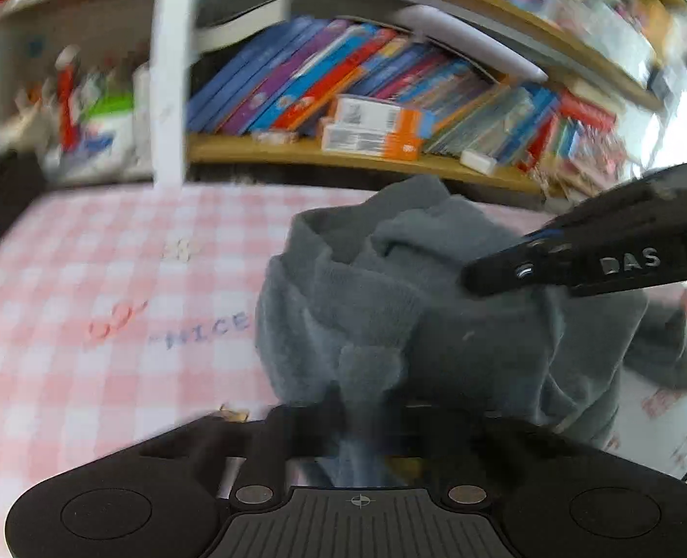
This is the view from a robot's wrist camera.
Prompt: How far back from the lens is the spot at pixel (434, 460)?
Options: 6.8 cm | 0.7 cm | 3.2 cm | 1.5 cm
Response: 6.8 cm

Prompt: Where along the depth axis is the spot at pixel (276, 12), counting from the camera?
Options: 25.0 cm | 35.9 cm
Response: 35.9 cm

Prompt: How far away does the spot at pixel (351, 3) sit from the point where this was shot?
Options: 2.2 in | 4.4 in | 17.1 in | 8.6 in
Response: 17.1 in

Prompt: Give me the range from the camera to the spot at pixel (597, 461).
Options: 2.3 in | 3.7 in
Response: 2.3 in

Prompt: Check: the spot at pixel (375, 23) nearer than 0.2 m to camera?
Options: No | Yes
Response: No

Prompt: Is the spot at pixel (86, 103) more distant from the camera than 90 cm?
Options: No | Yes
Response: No

